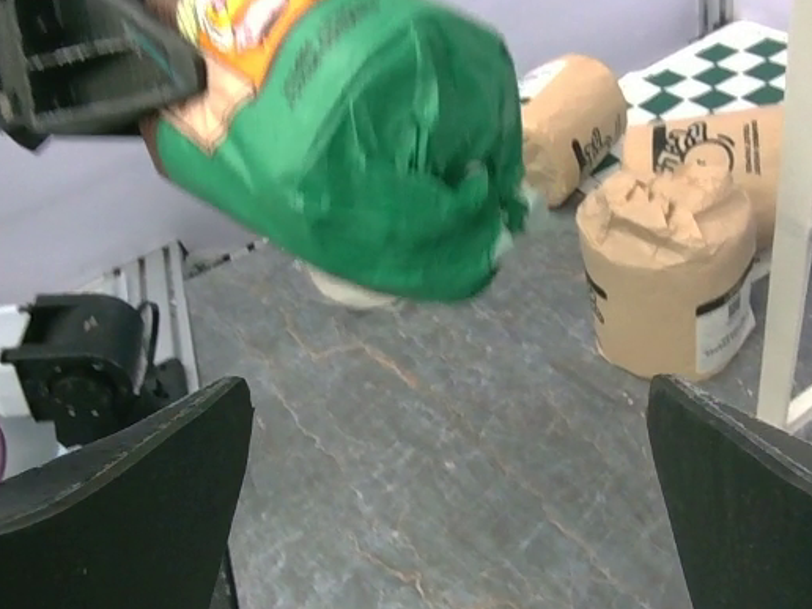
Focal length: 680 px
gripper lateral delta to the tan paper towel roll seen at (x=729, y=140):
19.2 cm to the right
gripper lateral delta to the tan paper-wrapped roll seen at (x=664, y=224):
12.0 cm to the right
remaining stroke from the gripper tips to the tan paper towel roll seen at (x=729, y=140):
31.1 cm
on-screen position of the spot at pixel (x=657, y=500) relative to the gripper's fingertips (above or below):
below
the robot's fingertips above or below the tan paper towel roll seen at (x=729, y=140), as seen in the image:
below
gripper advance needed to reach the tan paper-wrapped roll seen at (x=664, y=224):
20.1 cm
